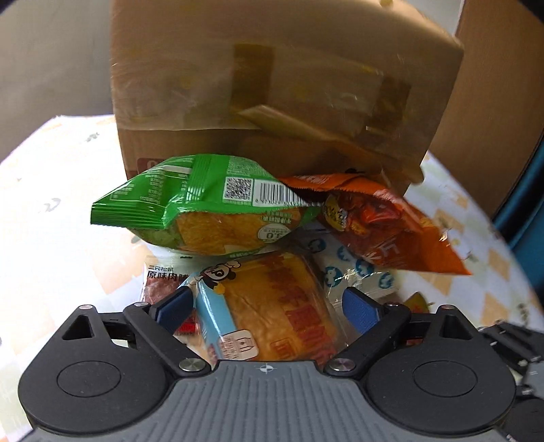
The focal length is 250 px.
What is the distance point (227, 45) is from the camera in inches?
4.92

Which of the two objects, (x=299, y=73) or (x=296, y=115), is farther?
(x=296, y=115)

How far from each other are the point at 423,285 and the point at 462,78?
0.511 m

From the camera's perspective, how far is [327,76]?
0.141 metres

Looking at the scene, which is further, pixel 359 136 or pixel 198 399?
pixel 359 136

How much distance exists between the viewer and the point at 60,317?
13.5 cm

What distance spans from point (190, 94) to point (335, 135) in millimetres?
104

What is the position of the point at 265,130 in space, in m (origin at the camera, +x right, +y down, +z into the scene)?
(-0.003, -0.068, 0.166)

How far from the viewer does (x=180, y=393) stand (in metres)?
0.048

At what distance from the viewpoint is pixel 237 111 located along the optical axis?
0.514 feet

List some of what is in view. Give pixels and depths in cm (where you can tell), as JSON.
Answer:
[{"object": "green bag", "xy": [204, 204]}, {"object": "orange bag", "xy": [384, 221]}, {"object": "white-and-blue sachet", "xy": [357, 272]}, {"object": "taped cardboard box", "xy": [272, 95], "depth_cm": 15.0}, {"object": "red packet", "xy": [159, 282], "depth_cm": 17.3}, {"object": "blue-edged cake packet", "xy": [272, 306], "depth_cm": 14.3}]

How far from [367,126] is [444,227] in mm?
238

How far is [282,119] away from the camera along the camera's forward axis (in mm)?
162

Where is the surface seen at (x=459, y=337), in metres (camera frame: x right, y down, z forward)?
(0.068, 0.039, 0.066)

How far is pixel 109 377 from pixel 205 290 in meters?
0.094

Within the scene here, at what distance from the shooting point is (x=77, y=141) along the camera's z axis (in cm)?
30.9

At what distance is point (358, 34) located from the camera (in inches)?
4.63

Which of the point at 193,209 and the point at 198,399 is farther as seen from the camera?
the point at 193,209
